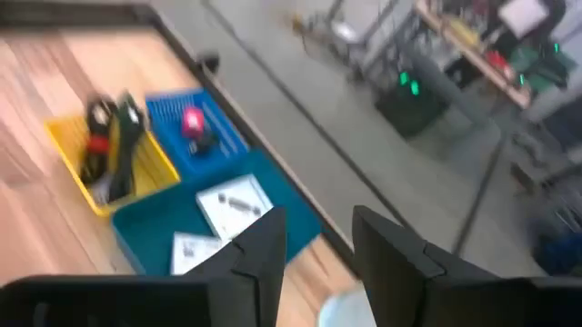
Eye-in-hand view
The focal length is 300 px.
farther from camera: the spot at pixel 334,178 or the spot at pixel 286,88? Answer in a sentence.
The farther one is the spot at pixel 286,88.
What's the straight distance from the spot at pixel 155,136 over to the spot at pixel 75,88? Measure in m. Tell me briefly.
Roughly 0.16m in a straight line.
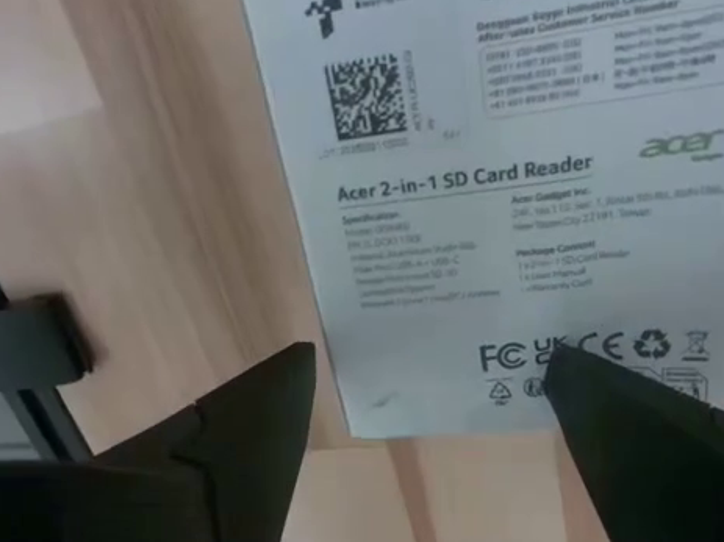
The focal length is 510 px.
farther from camera: the spot at pixel 216,286 or the spot at pixel 648,442? Answer in a sentence.
The farther one is the spot at pixel 216,286.
What's the straight distance from the spot at pixel 648,442 over to the spot at pixel 207,466? Measure in m. Tell me briefly.
Roughly 0.06m in a straight line.
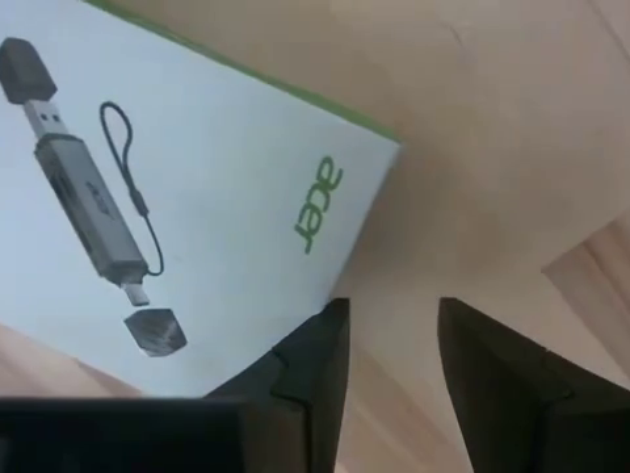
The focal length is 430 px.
farther from camera: the spot at pixel 19,71 or the spot at pixel 274,354? Answer in a sentence.
The farther one is the spot at pixel 19,71.
What's the straight distance from the spot at pixel 482,250 over to the spot at pixel 561,360? Measure in m. Tell me briefly.
Roughly 0.05m in a straight line.
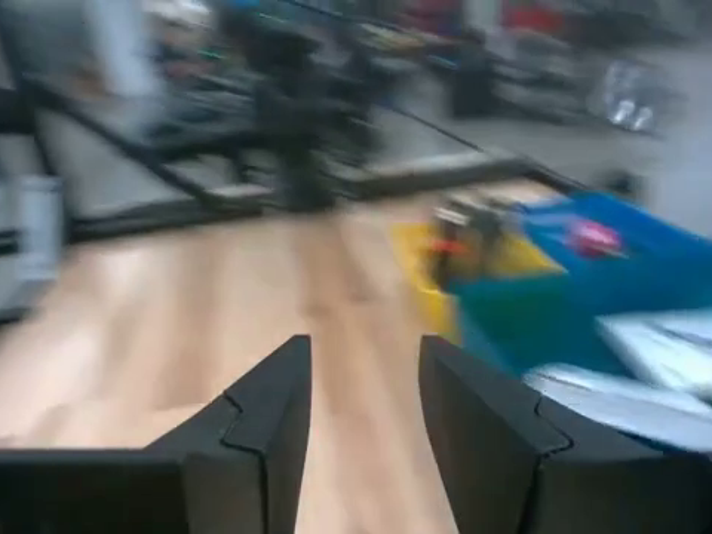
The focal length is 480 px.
farther from camera: the spot at pixel 315,276 or the spot at pixel 689,384? Answer in a sentence.
The farther one is the spot at pixel 315,276.
What's the straight distance from the spot at pixel 255,111 over to the spot at pixel 239,60? Measure in m. Tell me briefly.
Roughly 0.06m in a straight line.
